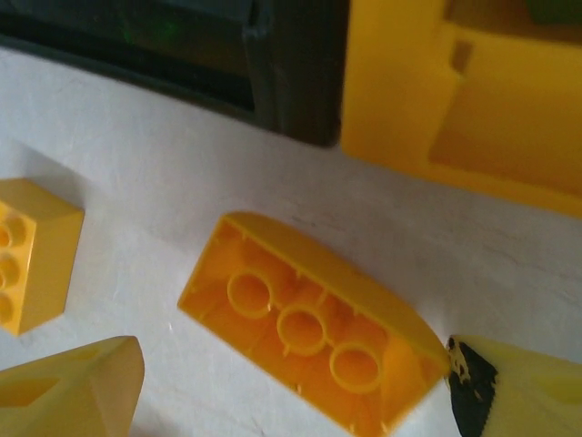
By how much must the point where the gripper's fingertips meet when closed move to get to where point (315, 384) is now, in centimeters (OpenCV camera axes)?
(0.6, 0.8, 0.0)

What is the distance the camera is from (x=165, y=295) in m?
0.13

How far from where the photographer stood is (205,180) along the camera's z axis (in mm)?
114

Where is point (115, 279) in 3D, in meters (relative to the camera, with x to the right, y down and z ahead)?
(-0.064, 0.022, 0.134)

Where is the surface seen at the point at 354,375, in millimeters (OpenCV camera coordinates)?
(17, 39, 90)

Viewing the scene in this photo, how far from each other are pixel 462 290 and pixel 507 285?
0.44 inches

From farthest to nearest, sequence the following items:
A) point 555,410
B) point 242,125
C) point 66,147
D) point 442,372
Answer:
1. point 66,147
2. point 242,125
3. point 442,372
4. point 555,410

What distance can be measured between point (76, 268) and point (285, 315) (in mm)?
95

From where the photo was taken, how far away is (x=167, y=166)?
0.12 metres

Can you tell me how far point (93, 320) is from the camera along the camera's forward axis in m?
0.14

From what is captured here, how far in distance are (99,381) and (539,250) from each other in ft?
0.35

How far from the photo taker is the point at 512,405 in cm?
6.6

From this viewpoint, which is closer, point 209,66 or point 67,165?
point 209,66

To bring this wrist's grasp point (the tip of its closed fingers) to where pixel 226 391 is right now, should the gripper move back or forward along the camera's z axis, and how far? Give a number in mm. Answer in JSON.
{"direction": "forward", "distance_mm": 36}

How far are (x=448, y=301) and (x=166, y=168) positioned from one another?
0.10m

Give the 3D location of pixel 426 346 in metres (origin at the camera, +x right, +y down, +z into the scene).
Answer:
(0.032, 0.029, 0.081)

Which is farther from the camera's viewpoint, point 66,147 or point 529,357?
point 66,147

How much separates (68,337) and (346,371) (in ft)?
0.40

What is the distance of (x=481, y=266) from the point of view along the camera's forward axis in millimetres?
94

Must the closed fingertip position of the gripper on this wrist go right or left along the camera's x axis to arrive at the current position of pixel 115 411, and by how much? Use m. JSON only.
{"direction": "left", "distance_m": 0.040}

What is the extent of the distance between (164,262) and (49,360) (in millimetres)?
53

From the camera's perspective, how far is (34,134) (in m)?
0.13

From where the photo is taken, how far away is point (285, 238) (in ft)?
0.32

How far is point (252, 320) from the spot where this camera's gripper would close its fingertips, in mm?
14

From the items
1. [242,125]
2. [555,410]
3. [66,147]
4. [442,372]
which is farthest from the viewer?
[66,147]

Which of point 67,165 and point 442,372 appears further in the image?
point 67,165

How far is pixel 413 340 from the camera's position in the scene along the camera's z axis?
0.264 feet
